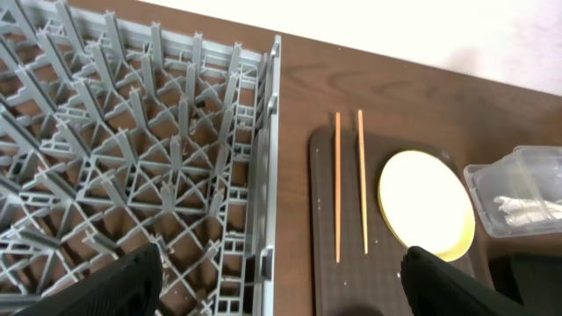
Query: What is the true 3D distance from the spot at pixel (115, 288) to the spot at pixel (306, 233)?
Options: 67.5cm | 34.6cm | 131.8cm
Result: 34.6cm
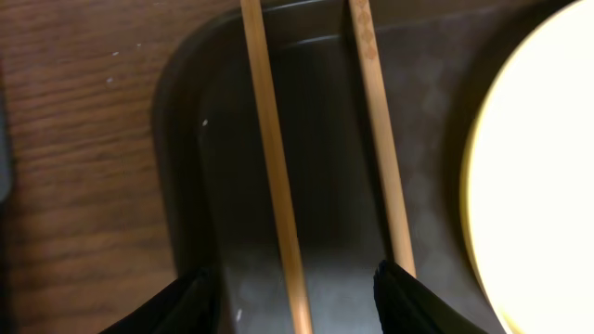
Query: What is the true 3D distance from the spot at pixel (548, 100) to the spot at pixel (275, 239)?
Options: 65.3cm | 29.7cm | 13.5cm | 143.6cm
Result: 13.5cm
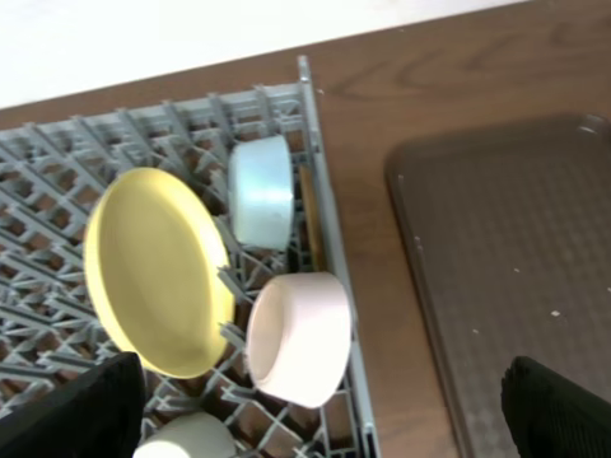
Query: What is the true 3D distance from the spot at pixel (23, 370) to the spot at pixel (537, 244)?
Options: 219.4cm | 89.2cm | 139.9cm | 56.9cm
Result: 56.9cm
